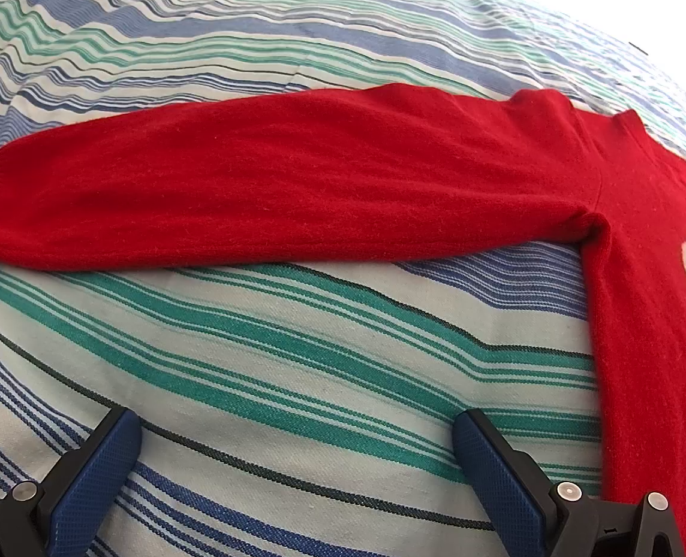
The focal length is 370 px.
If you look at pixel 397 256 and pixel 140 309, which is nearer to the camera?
pixel 140 309

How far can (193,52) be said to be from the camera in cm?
22.1

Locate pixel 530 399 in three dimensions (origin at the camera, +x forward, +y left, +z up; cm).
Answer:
(9.5, -5.6, -3.4)

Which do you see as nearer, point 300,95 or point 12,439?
point 12,439

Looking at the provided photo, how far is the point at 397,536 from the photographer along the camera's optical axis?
7.2cm

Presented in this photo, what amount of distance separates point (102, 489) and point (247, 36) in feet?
0.995

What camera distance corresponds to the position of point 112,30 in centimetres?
24.3

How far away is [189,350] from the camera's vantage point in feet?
0.302

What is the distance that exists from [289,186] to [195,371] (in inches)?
2.81

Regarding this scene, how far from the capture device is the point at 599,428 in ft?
0.292

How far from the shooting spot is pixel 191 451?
7.8 centimetres

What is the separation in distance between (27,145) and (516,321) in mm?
232

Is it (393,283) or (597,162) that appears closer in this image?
(393,283)

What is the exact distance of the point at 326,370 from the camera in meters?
0.093

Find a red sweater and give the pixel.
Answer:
(661,293)

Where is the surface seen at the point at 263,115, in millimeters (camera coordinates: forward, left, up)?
(148, 33, 72)

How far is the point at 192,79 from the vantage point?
0.627 ft

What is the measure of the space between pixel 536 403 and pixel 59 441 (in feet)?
0.446
